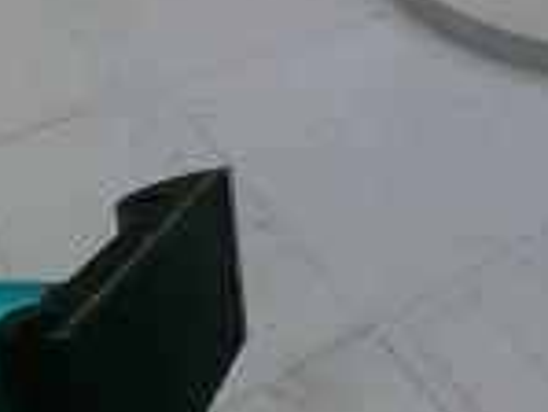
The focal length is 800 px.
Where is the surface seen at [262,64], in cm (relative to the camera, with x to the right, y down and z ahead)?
(-0.3, -5.1, 29.3)

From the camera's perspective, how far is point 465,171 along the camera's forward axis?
0.238 meters

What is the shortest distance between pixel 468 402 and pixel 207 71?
0.526 feet

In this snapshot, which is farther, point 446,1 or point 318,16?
point 318,16

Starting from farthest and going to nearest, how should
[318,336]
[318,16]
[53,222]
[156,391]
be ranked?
[318,16] > [53,222] > [318,336] > [156,391]

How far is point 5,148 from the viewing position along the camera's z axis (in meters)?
0.267

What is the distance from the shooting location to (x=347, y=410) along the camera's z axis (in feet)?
0.590

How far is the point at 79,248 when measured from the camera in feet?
0.753

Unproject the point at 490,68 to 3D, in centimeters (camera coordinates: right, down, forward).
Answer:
(7.7, -5.0, 27.8)

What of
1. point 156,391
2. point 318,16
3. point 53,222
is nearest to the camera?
point 156,391

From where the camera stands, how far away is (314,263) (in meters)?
0.216

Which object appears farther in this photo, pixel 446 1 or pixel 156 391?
pixel 446 1

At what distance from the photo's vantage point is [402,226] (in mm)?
222

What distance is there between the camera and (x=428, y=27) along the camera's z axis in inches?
11.94

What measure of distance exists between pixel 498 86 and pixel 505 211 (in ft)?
0.216

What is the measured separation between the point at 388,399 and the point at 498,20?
16.0 centimetres

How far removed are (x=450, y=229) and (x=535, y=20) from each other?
0.107 metres

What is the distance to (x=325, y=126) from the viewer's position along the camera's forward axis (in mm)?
260

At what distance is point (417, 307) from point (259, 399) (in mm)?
44

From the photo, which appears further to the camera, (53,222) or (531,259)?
(53,222)

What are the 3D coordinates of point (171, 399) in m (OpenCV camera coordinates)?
(-0.010, 0.020, 0.090)

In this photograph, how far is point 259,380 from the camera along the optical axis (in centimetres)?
18.9

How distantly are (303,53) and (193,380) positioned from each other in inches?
8.48
